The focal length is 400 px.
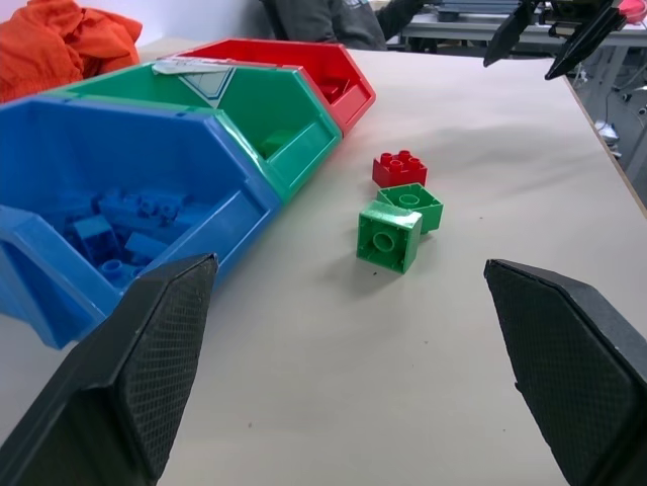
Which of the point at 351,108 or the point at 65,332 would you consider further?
the point at 351,108

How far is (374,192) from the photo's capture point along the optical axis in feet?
0.998

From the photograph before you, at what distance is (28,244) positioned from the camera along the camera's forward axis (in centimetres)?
14.4

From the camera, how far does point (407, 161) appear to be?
0.307 m

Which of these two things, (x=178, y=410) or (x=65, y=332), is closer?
(x=178, y=410)

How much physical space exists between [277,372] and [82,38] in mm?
532

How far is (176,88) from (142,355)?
1.061ft

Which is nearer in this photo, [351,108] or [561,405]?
[561,405]

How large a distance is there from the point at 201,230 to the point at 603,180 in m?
0.312

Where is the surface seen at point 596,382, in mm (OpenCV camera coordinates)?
(43, 22, 62)

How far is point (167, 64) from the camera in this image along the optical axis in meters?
0.328

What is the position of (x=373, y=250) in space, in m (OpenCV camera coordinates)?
(0.030, 0.004, 0.238)

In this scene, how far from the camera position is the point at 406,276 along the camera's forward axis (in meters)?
0.227

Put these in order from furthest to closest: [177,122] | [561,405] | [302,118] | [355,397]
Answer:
1. [302,118]
2. [177,122]
3. [355,397]
4. [561,405]

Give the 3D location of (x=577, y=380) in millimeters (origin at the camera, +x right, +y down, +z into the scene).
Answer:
(43, 23, 66)

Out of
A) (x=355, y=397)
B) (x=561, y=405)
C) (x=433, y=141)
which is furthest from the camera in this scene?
(x=433, y=141)

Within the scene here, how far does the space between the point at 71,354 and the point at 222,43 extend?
438mm

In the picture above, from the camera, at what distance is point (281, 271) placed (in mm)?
234

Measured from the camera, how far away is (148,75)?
1.041ft

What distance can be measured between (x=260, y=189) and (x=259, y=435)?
12.5 centimetres

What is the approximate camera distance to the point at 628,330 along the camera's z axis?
6.4 cm

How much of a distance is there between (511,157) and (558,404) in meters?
0.322

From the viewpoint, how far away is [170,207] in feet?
0.768
